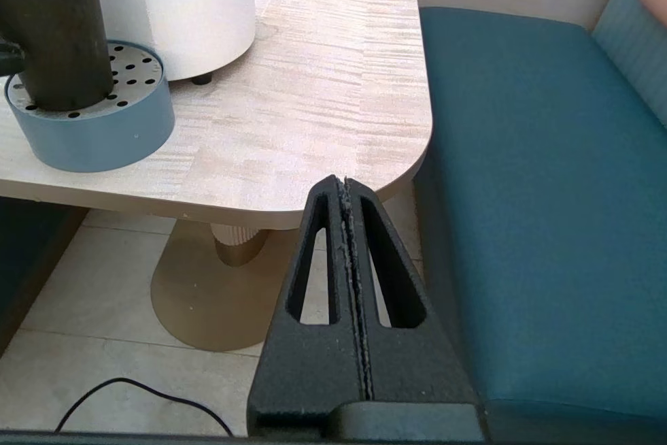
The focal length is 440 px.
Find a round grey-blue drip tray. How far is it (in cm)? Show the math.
Pixel: (95, 129)
Edge pixels: (26, 137), (168, 84)
Span in the image = √((168 - 26)² + (137 - 84)²) = 152 px
Actual span ≈ 11.1 cm
Distance = focal length · actual span / span in the image = 440 · 11.1 / 152 = 32.1 cm
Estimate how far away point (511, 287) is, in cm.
56.1
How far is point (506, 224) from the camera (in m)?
0.638
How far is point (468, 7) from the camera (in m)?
1.341
